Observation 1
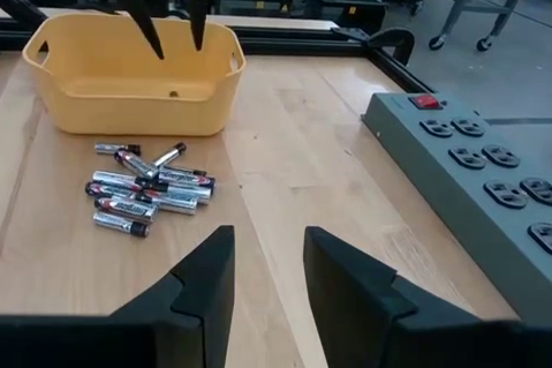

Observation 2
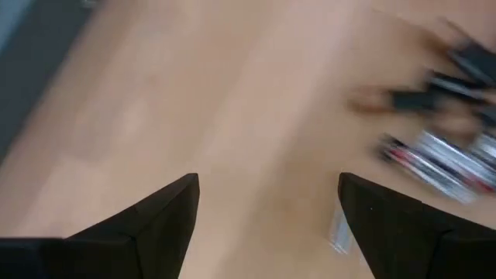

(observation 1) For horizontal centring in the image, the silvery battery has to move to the right.
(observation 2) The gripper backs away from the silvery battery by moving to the left.
